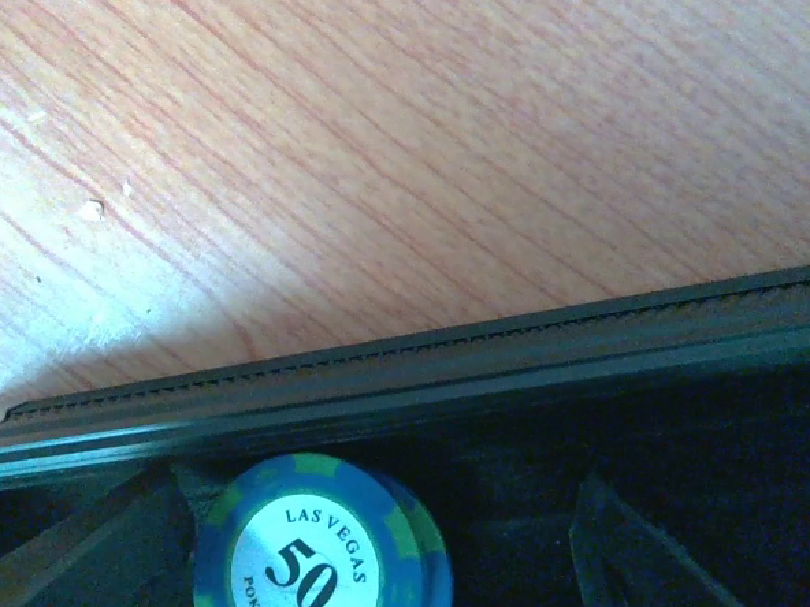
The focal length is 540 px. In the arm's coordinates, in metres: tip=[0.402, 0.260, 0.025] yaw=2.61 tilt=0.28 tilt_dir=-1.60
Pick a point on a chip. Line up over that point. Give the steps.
Chip: pixel (307, 548)
Where the gripper would land: (378, 492)
Offset right in the picture: about -0.010 m
Offset up in the picture: about -0.001 m
Picture right, in the arm's axes = (cos(yaw), sin(yaw)) = (cos(2.61), sin(2.61)) = (-0.862, 0.507)
Picture up, in the arm's axes = (-sin(yaw), cos(yaw)) = (-0.507, -0.862)
Move = offset right * picture right + offset up * picture up = -0.010 * (-0.862, 0.507) + (-0.001) * (-0.507, -0.862) = (0.009, -0.004) m
Goal = tip + move = (0.402, 0.260) + (0.009, -0.004) = (0.411, 0.256) m
Length of the move = sqrt(0.009^2 + (-0.004)^2) = 0.010 m
Already lined up (within 0.02 m)? 0.010 < 0.02, so yes
